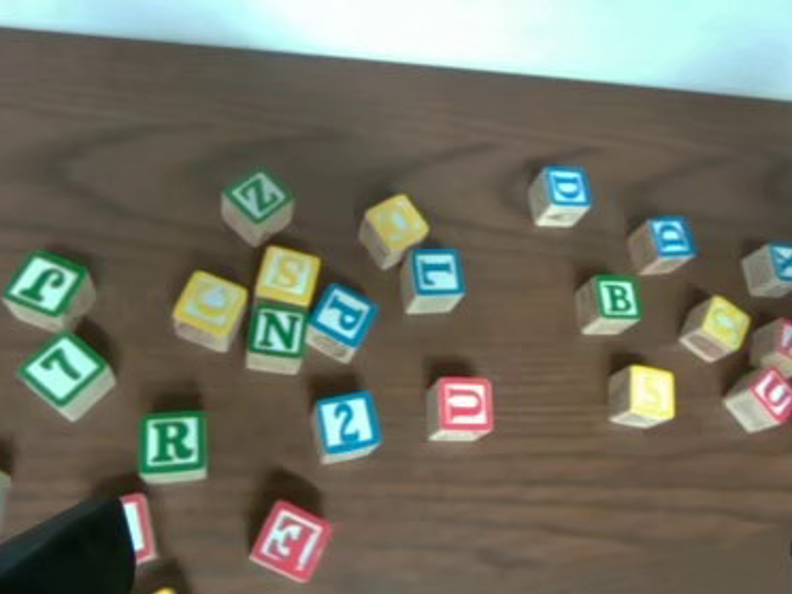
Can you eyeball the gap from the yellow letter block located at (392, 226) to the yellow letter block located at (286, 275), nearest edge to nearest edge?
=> About 39 millimeters
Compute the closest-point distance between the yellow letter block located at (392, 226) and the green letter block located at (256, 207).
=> About 42 millimeters
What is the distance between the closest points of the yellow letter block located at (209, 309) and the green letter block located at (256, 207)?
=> About 38 millimeters
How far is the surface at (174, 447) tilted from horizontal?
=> About 2°
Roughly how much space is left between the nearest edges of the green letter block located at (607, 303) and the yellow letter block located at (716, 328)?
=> About 45 millimeters
